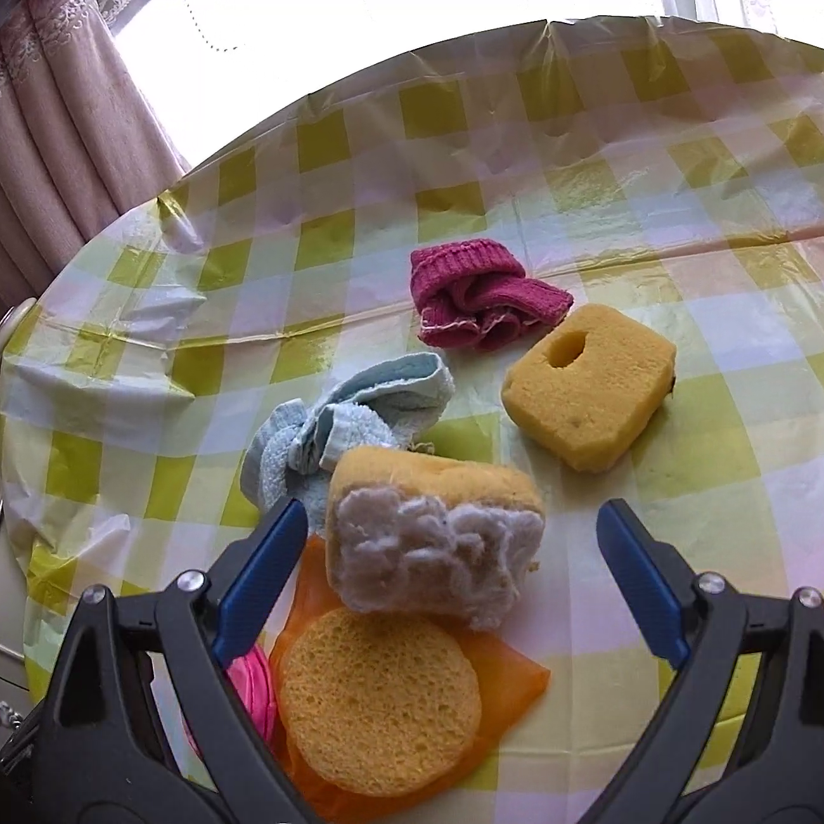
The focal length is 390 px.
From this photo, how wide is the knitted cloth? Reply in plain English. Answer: 7.2 cm or so.
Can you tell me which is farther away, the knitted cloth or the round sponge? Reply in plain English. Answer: the knitted cloth
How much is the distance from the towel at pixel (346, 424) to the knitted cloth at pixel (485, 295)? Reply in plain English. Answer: approx 10.9 cm
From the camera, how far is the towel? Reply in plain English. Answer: Looks like 12.9 cm.
